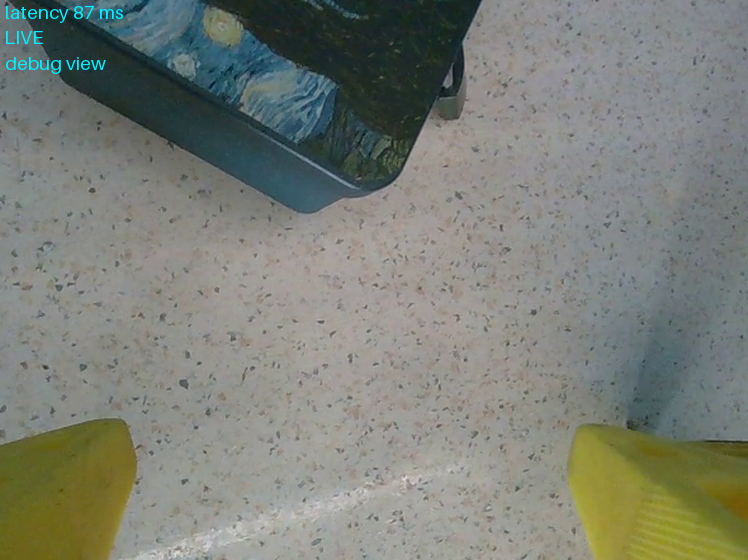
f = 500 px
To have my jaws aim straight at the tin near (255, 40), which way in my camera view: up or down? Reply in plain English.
In the picture, up.
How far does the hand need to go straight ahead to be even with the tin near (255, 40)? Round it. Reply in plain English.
9 cm along the approach axis.
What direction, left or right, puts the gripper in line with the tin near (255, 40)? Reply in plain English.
The tin near (255, 40)? left.
